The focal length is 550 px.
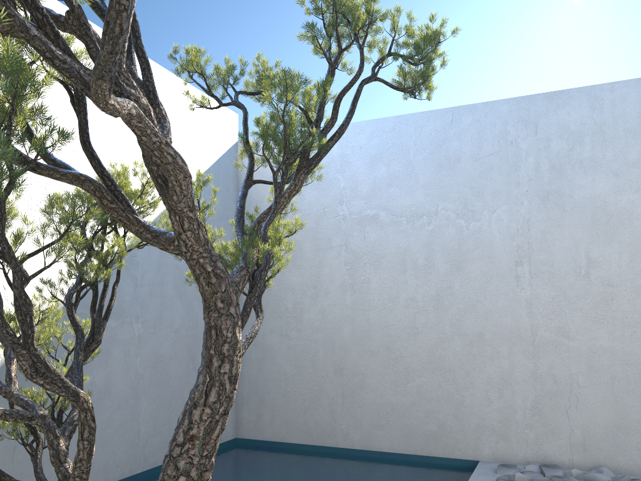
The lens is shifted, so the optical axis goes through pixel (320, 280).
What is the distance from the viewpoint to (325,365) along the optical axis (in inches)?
186

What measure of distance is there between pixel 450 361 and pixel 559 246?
3.85 ft

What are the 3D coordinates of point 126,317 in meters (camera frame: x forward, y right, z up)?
(3.81, -1.33, -0.25)

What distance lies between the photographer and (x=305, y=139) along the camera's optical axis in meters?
2.00

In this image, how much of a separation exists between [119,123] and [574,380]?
144 inches

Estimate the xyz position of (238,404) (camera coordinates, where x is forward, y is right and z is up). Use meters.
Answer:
(5.03, -0.75, -1.12)

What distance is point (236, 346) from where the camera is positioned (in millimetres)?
1765

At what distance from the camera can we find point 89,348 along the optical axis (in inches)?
90.9

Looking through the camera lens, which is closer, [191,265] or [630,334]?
[191,265]

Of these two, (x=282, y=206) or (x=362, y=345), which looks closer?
(x=282, y=206)

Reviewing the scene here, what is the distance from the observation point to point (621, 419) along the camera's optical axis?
150 inches

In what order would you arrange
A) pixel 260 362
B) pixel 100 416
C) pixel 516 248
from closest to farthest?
pixel 100 416, pixel 516 248, pixel 260 362

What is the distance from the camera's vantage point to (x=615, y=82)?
156 inches

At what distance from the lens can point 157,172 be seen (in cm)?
170

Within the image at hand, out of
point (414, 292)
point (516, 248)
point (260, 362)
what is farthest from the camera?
point (260, 362)

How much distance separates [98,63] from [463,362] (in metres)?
3.69

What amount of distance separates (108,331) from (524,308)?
2952 mm

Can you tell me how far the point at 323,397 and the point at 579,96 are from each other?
10.1 ft

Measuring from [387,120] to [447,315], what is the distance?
1701mm

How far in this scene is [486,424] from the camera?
4165 mm

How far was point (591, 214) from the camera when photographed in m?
3.97

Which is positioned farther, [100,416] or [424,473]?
[424,473]

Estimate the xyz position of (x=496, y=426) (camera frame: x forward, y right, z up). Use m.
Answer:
(4.14, 1.31, -1.09)
